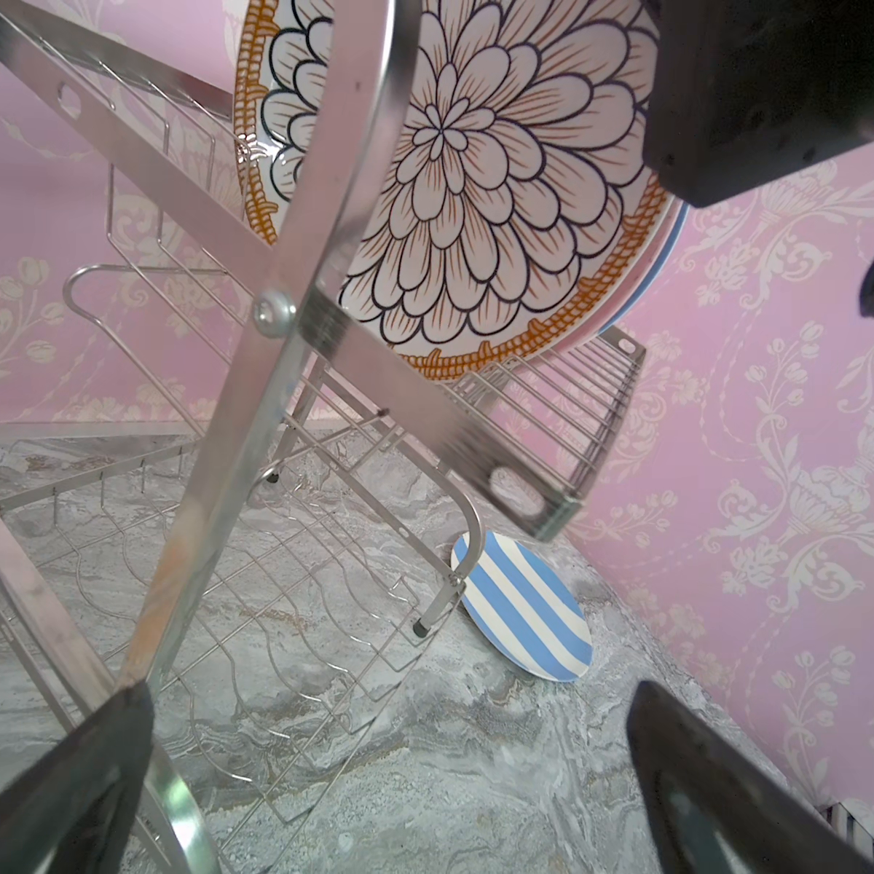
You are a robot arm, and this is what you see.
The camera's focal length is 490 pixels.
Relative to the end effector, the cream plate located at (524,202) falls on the right.
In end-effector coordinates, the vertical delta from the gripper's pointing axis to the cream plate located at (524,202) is 8 cm up.
